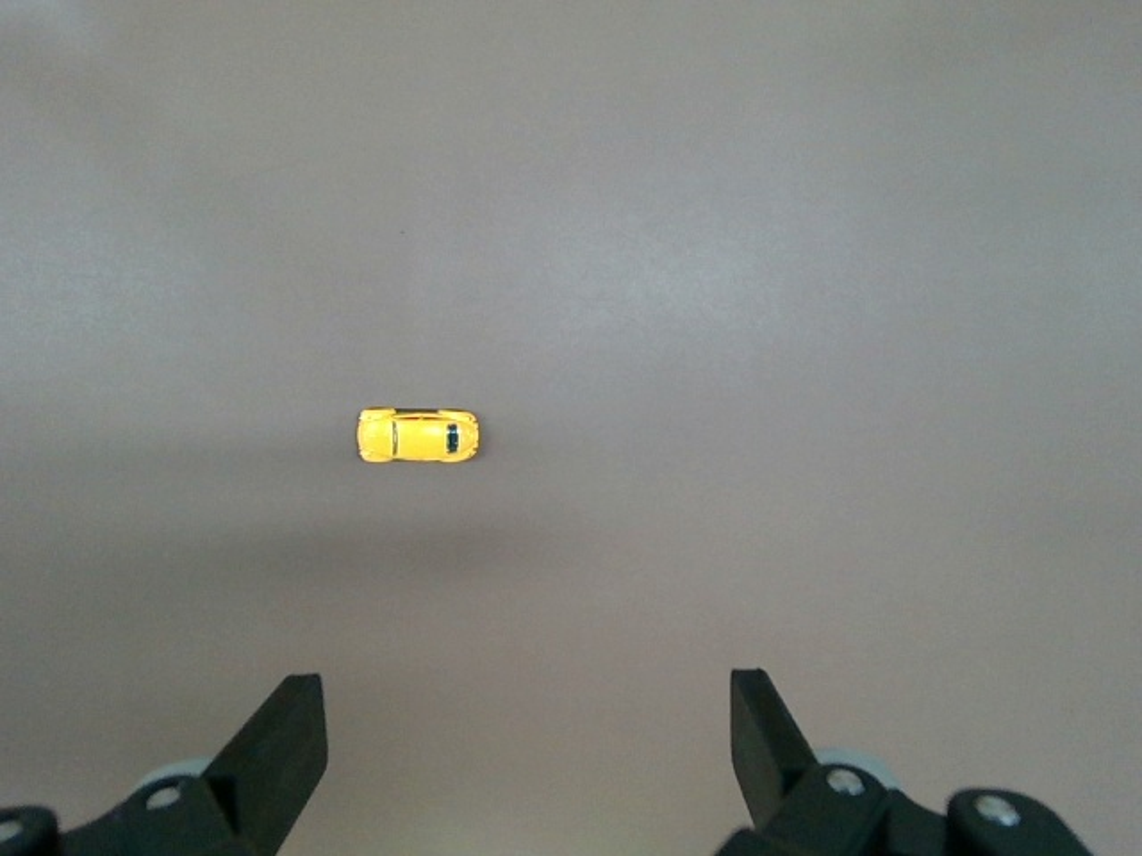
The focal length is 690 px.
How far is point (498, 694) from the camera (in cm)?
66.3
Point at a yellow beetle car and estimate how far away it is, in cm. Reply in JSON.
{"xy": [389, 432], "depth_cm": 58.5}
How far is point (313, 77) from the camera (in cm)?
58.1
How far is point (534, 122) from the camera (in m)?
0.593
